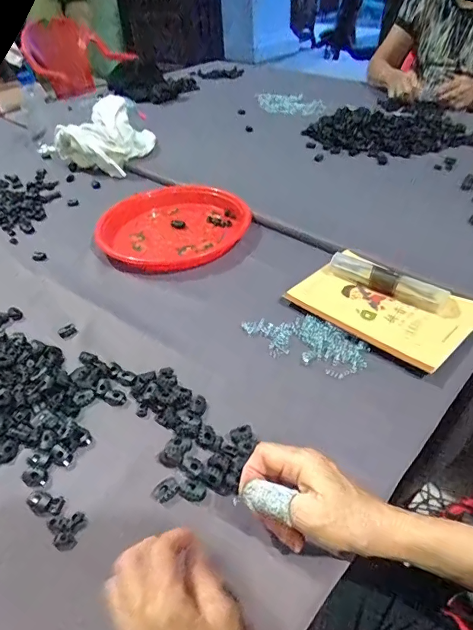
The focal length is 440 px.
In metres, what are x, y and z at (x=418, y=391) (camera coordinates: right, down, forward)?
(0.197, 0.083, 0.471)

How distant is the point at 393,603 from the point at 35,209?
0.858m

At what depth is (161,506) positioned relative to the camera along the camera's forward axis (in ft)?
1.269

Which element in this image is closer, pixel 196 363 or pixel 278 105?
pixel 196 363

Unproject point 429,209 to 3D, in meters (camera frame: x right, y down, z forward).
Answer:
(0.493, -0.269, 1.104)

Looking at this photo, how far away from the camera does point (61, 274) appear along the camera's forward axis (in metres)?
0.687

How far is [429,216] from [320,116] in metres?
0.400

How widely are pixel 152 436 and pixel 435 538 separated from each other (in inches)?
10.40

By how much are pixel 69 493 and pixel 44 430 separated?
0.260ft

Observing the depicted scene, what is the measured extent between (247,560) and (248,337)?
0.257 metres

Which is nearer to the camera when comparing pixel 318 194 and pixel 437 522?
pixel 437 522

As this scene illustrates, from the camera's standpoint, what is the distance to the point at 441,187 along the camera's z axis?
3.276 ft

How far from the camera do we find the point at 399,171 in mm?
958

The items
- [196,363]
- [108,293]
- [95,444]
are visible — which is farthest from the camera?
[108,293]

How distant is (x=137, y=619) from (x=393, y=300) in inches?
17.56

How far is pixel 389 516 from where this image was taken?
32.0 cm

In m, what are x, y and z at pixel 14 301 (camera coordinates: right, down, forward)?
(-0.328, -0.020, 0.648)

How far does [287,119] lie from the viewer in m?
1.081

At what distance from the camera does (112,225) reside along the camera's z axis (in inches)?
28.59

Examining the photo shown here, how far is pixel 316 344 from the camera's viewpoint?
0.527m

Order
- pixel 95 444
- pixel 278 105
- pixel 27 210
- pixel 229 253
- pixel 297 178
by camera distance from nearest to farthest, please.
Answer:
pixel 95 444, pixel 229 253, pixel 27 210, pixel 297 178, pixel 278 105

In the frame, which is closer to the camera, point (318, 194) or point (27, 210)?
point (27, 210)

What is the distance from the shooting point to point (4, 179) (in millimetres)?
1018
